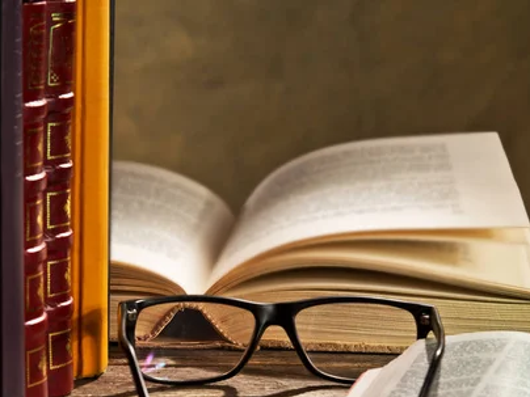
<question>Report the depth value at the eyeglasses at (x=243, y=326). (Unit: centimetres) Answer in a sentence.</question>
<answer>Measured from the camera, the eyeglasses at (x=243, y=326) are 83.4 cm away.</answer>
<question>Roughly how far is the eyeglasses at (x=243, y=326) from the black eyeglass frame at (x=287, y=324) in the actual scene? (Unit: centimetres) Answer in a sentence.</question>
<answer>The eyeglasses at (x=243, y=326) and the black eyeglass frame at (x=287, y=324) sit about 3.9 cm from each other.</answer>
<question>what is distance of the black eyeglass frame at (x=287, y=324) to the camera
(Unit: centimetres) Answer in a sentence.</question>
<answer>The black eyeglass frame at (x=287, y=324) sits 80.0 cm from the camera.</answer>
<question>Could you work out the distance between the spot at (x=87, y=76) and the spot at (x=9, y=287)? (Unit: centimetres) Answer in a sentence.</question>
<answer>The distance of the spot at (x=87, y=76) from the spot at (x=9, y=287) is about 10.2 cm.</answer>
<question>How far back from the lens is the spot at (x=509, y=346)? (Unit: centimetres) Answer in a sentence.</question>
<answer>The spot at (x=509, y=346) lies at roughly 75.3 cm from the camera.</answer>
